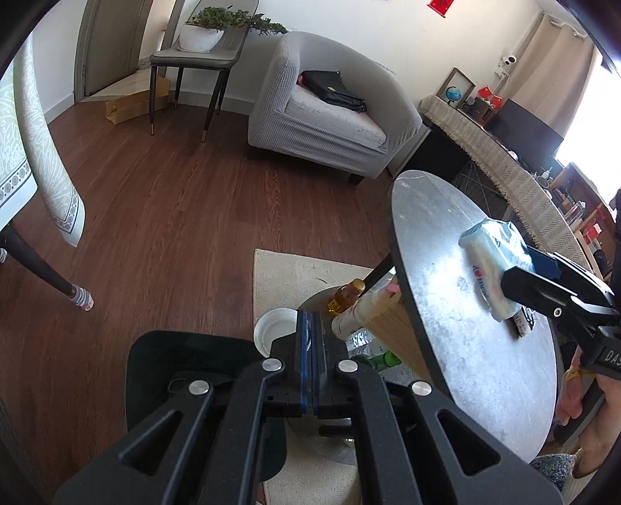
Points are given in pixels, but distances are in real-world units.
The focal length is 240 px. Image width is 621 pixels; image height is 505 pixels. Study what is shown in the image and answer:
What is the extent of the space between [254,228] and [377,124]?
0.783 meters

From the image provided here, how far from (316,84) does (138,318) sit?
3.875 ft

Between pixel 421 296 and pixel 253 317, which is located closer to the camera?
pixel 421 296

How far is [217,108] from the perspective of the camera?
1.197 m

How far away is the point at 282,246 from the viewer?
81.5cm

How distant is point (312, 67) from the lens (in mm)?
990

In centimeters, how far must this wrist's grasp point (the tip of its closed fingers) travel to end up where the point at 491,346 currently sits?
18.3

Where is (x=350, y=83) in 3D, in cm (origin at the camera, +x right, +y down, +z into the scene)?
(23.2, -96.1, 104.9)

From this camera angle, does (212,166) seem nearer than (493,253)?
No

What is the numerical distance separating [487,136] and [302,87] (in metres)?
0.994

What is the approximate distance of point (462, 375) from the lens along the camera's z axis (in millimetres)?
131

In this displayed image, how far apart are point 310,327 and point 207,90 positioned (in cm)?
161.8

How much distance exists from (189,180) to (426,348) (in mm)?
947

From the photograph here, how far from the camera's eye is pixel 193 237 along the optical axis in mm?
694

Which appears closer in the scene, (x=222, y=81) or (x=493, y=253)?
(x=493, y=253)

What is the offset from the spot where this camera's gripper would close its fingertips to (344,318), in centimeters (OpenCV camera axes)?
(7.9, 9.9, 37.7)

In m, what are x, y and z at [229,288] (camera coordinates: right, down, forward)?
(-0.224, 0.089, 0.652)

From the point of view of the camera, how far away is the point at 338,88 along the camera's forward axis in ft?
3.170

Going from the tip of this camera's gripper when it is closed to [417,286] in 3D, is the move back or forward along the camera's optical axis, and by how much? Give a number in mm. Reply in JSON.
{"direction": "forward", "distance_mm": 33}

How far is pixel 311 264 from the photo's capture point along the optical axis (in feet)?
2.685

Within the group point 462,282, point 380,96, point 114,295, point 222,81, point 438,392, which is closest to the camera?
point 438,392

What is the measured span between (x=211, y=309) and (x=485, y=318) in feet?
1.980

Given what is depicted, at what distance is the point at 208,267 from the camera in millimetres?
660

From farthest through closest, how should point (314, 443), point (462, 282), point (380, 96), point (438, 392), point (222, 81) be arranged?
point (380, 96), point (222, 81), point (314, 443), point (462, 282), point (438, 392)

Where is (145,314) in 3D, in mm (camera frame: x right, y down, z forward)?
(-424, 148, 505)

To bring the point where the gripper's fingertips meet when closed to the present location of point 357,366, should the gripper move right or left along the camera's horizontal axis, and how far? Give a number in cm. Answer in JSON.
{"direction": "right", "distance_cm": 1.8}

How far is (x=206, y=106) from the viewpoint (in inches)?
47.96
